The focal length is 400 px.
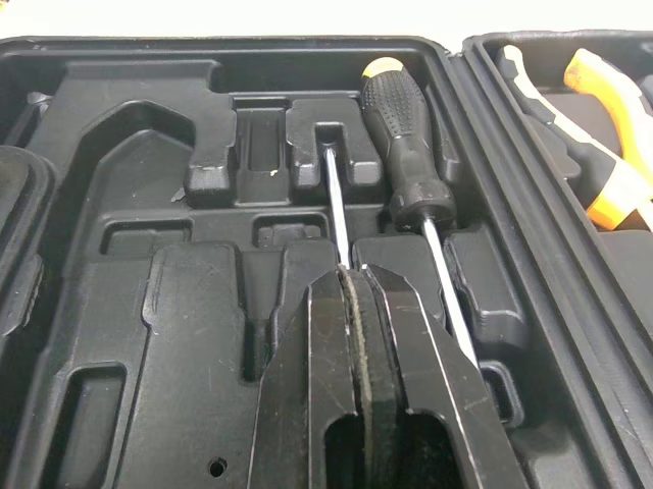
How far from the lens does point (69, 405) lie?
100mm

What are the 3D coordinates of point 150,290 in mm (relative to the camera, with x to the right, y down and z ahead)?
(-47, 12, 106)

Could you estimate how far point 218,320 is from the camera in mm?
105

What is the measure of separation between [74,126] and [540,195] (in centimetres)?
16.0

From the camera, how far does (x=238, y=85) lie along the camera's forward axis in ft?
0.573

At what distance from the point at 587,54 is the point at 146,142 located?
189 mm

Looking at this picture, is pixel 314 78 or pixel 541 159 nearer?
pixel 541 159

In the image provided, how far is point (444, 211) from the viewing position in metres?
0.124

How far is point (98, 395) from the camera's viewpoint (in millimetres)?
103

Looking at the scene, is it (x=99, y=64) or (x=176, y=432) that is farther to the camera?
(x=99, y=64)

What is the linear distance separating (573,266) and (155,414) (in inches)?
4.38

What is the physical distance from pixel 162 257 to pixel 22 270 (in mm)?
36

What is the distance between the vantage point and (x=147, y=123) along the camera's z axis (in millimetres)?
158

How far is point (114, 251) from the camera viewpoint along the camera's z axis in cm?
12.9

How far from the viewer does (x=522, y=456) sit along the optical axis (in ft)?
0.276

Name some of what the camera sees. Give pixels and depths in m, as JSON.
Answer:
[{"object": "thin screwdriver", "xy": [332, 195], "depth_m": 0.134}, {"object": "yellow-capped screwdriver", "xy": [403, 133], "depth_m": 0.141}]

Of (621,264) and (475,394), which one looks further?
(621,264)

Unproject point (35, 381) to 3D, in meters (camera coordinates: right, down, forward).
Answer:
(-0.073, 0.035, 0.100)
